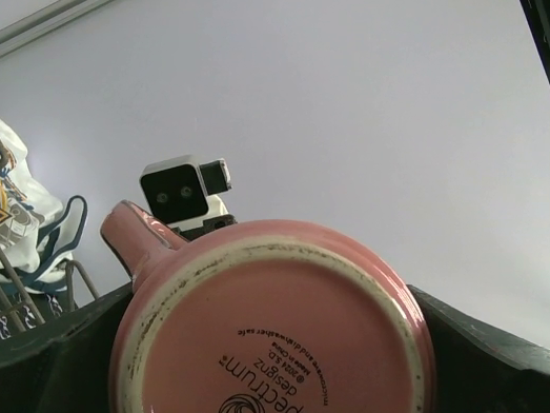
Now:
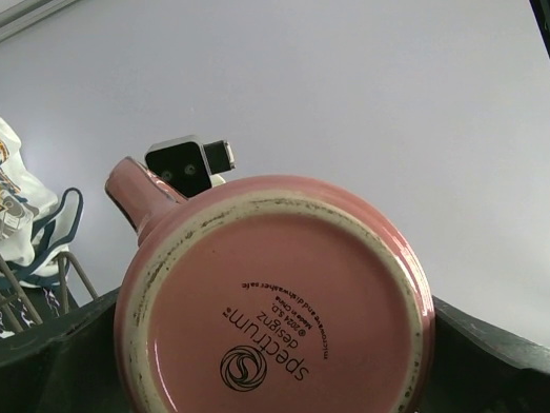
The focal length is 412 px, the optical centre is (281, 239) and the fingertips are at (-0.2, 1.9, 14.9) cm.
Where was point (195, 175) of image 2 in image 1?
[191, 196]
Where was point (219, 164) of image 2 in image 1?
[215, 185]
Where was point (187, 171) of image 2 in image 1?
[183, 193]
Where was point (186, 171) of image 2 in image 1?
[182, 193]
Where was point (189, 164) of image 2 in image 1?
[185, 186]
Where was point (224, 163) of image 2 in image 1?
[221, 184]
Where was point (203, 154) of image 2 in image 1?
[199, 176]
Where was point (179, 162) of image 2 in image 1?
[175, 185]
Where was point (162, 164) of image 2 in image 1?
[158, 187]
